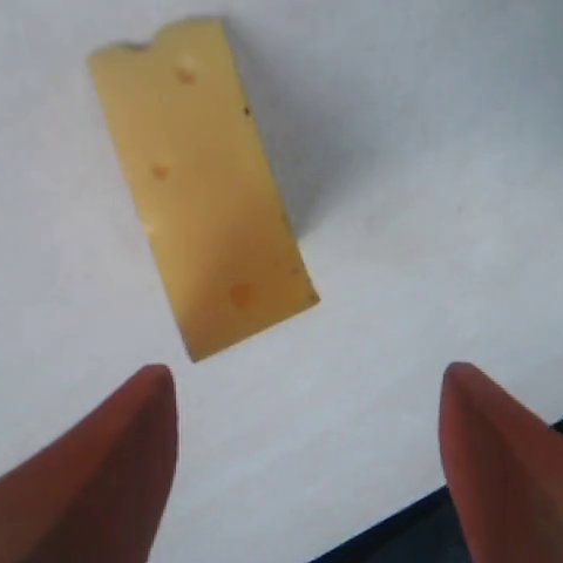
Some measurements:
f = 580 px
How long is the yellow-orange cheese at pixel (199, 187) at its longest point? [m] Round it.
0.07 metres or so.
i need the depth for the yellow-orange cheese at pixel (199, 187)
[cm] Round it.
12 centimetres.
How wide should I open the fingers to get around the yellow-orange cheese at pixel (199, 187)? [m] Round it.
Around 0.03 metres across.
